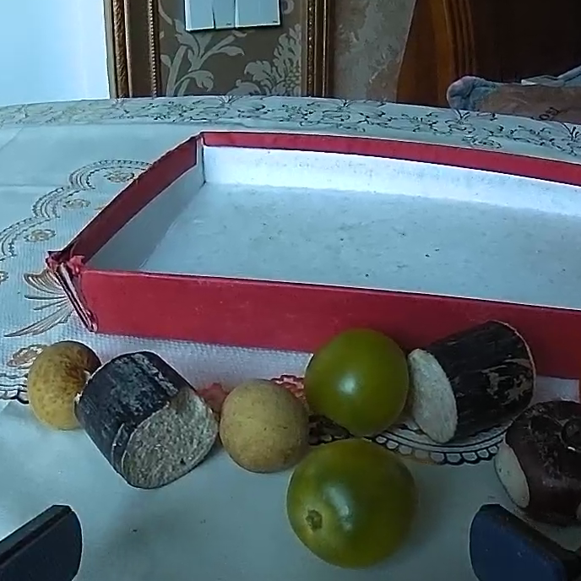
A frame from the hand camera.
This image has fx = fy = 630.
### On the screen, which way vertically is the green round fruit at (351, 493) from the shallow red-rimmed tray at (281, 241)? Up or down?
Down.

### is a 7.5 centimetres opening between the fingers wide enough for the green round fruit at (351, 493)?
Yes.

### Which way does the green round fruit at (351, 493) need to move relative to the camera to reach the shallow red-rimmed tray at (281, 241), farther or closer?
Farther.

